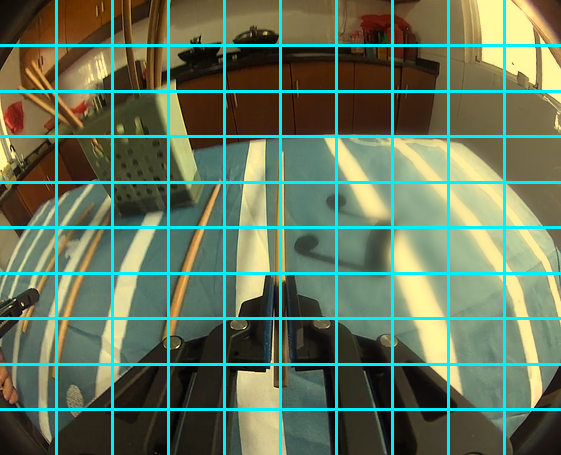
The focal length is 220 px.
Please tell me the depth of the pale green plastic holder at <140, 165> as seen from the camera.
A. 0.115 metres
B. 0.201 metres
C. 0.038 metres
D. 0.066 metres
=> B
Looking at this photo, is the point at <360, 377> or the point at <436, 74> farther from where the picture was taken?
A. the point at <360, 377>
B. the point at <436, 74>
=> B
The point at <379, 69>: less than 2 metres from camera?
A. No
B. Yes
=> B
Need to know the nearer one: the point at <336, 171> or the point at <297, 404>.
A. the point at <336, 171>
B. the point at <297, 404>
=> B
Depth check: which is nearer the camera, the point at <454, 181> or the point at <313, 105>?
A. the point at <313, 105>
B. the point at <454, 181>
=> B
